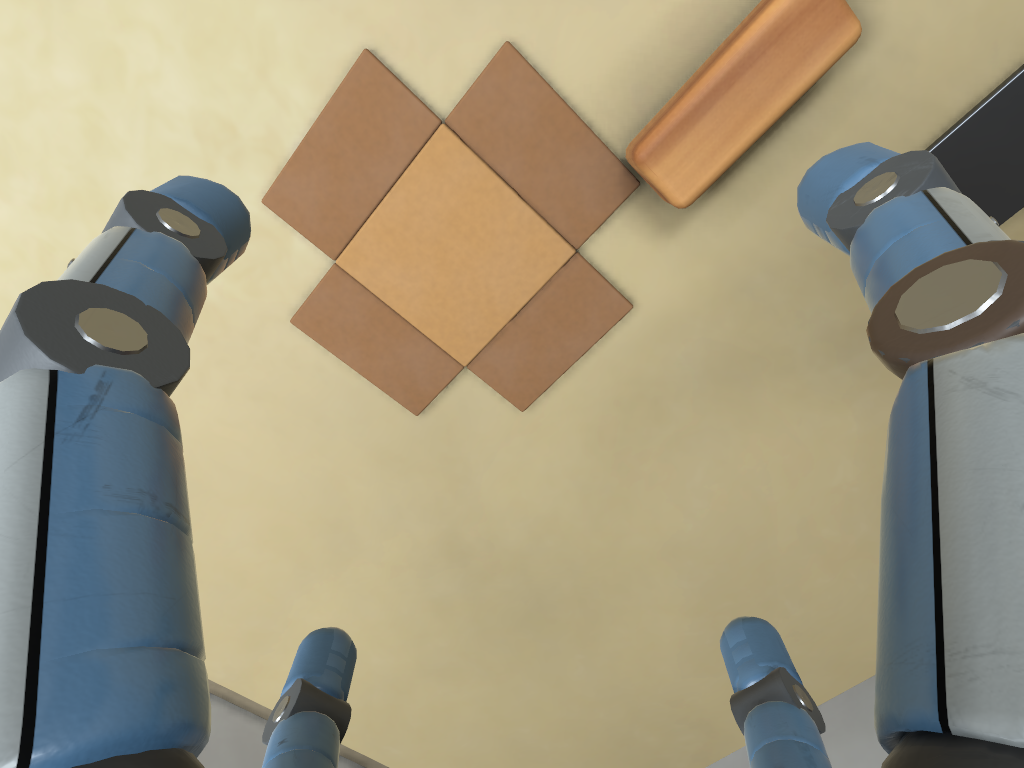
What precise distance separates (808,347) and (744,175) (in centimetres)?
14.2

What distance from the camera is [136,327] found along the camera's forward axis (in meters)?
0.080

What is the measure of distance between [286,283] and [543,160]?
0.201 metres

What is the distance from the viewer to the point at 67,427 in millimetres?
63

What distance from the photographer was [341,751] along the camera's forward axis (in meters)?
1.979

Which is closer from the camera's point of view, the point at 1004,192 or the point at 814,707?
the point at 814,707

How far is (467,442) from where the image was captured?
0.451m

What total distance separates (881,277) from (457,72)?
314mm

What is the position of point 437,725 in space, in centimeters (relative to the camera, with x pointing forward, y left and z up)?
(61.9, 8.5, -38.9)

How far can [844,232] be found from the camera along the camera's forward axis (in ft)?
0.346

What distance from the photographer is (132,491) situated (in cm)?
6.2

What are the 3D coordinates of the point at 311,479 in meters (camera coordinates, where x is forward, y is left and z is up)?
(0.468, 0.173, -0.082)

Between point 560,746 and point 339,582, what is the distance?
34.4cm

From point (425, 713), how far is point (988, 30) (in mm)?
751

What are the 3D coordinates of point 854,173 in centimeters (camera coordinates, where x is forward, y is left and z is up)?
(11.2, -7.1, 4.4)

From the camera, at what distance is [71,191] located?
1.193 ft

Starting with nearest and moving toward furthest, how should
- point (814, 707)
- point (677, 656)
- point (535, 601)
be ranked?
point (814, 707) < point (535, 601) < point (677, 656)

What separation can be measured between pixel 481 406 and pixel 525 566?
176 millimetres

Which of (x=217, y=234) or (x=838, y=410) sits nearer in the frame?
(x=217, y=234)

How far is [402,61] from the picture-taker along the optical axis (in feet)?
1.085

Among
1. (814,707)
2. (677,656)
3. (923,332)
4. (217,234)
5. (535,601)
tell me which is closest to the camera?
(923,332)

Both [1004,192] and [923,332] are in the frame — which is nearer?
[923,332]

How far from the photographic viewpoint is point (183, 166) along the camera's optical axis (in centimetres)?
35.7
